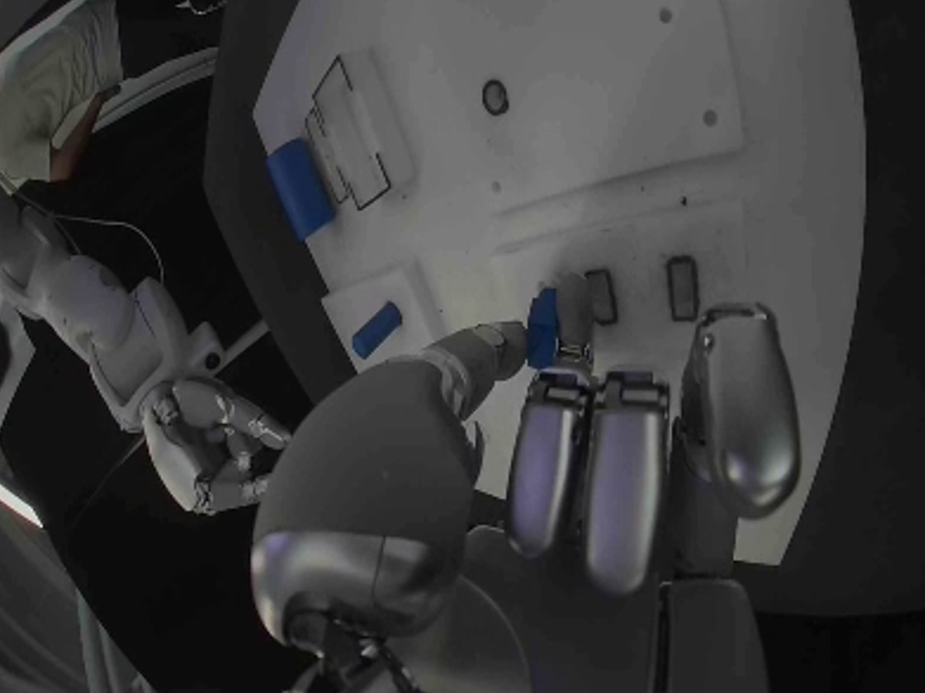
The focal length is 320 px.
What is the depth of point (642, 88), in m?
0.087
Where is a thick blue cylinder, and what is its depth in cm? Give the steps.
Pixel: (294, 173)
Edge pixels: (283, 144), (316, 227)
Span in pixels = √((316 − 283)² + (227 − 144)²) = 89 px
Real span ≈ 5.7 cm
Depth = focal length × real span / span in pixels = 320 × 5.7 / 89 = 20.5 cm
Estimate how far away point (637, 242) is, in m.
0.116
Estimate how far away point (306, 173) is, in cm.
19.7
